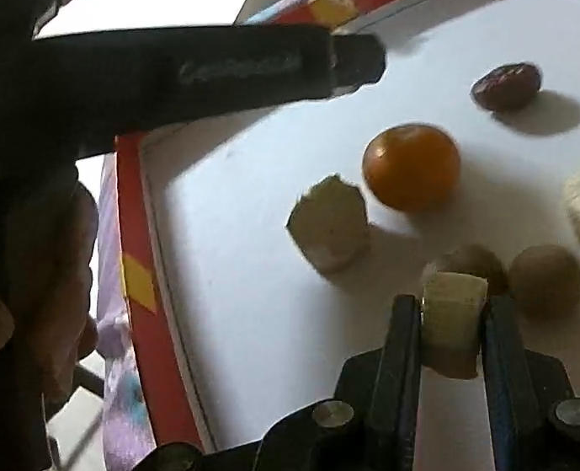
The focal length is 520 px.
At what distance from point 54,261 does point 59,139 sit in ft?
0.158

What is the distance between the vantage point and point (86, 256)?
132 millimetres

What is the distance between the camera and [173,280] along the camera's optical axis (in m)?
0.216

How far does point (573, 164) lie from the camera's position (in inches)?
6.48

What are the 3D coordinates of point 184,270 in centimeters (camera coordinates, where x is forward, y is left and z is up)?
(21.7, 4.5, -1.5)

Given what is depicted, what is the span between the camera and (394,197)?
0.548 ft

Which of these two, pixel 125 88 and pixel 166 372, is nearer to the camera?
pixel 125 88

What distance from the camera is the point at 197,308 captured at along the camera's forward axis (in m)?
0.201

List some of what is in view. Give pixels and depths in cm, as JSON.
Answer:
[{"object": "pale cube", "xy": [455, 318], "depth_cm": 11.2}, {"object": "orange", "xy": [412, 167], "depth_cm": 16.1}]

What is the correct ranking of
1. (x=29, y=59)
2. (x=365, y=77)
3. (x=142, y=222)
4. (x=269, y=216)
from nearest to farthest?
(x=29, y=59) < (x=365, y=77) < (x=269, y=216) < (x=142, y=222)

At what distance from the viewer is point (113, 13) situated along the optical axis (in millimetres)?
2987

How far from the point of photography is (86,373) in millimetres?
844

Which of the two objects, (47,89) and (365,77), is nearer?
(47,89)

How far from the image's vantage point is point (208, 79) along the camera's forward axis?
97 millimetres

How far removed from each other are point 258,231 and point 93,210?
87 mm

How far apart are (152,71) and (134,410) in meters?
0.160

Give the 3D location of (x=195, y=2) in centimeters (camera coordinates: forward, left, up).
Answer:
(245.3, 54.1, 115.1)

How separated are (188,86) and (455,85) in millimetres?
159
